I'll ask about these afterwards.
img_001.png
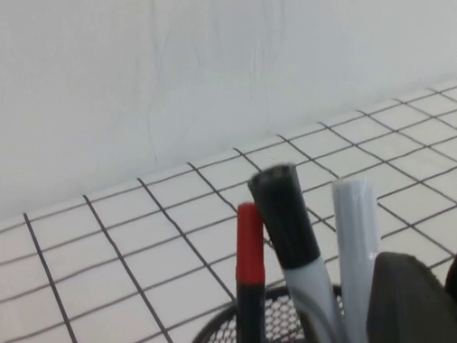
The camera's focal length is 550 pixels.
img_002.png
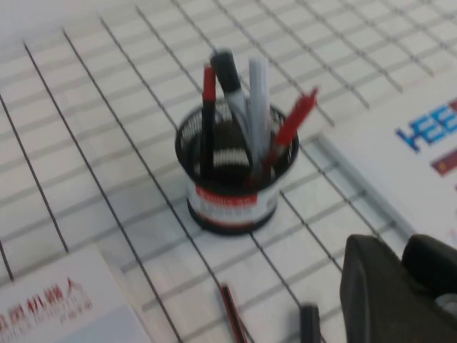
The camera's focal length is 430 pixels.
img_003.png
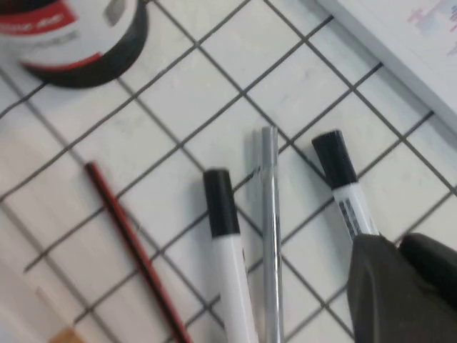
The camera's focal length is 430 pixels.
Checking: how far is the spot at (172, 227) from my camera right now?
23.8 centimetres
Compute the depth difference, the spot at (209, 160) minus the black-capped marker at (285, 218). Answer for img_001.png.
33.5 centimetres
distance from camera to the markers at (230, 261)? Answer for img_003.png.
22.1 centimetres
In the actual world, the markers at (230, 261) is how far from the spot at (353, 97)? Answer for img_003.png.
11.6 centimetres
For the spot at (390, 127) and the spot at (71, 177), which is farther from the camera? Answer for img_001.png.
the spot at (390, 127)
